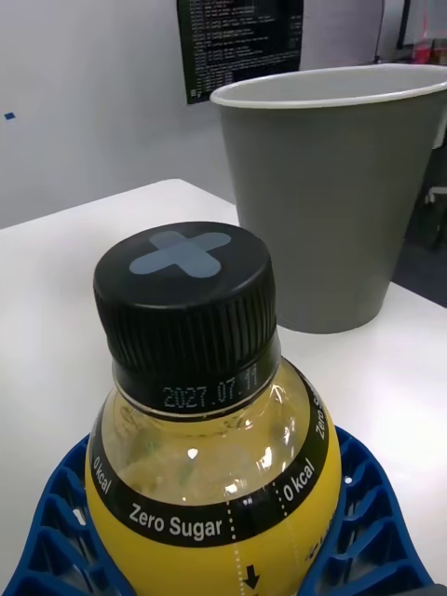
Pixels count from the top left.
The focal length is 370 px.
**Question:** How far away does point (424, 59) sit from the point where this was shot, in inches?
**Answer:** 72.3

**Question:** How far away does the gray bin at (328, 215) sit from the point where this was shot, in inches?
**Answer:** 11.9

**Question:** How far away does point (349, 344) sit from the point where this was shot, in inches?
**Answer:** 14.9

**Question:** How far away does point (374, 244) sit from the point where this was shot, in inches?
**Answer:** 12.8

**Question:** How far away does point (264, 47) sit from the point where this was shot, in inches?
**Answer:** 56.2

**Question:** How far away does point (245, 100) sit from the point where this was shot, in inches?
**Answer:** 15.0

